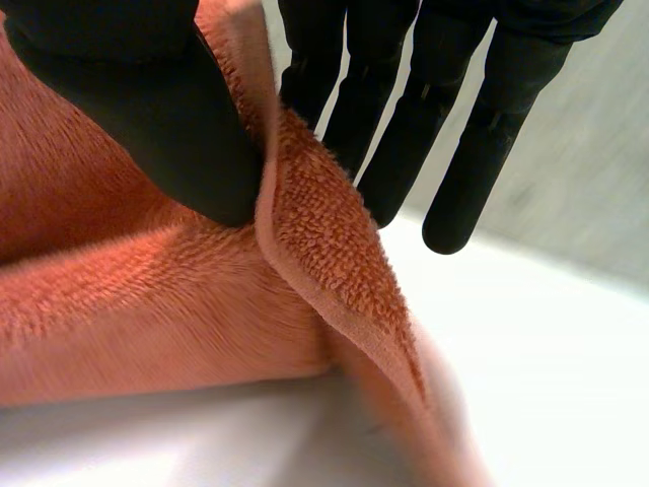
How far from the camera would you say pixel 525,262 is? Answer in a sentence.
Looking through the camera, pixel 525,262 is about 48.2cm away.
Checking: how far is pixel 596,53 from my camera right now? Answer in a sentence.
The camera is separated from pixel 596,53 by 45.7cm.
From where the camera stands, is pixel 614,347 or pixel 400,218 closer? Answer in a sentence.
Checking pixel 614,347 against pixel 400,218, the one with less depth is pixel 614,347.
Between pixel 525,262 and pixel 400,218, how far is it? Answer in a sentence.
A string stretched from pixel 400,218 to pixel 525,262 would measure 16.2cm.
Measure how far pixel 567,209 and pixel 614,347 are from each other. Tell me briefly.
Straight-line distance, pixel 567,209 to pixel 614,347: 24.6cm.
farther from camera: pixel 567,209 or pixel 554,301? Answer in a sentence.
Of pixel 567,209 and pixel 554,301, the one sitting further away is pixel 567,209.
Estimate how far from the lens pixel 569,276 is. Answer in a sentence.
Pixel 569,276 has a depth from the camera of 46.7cm.
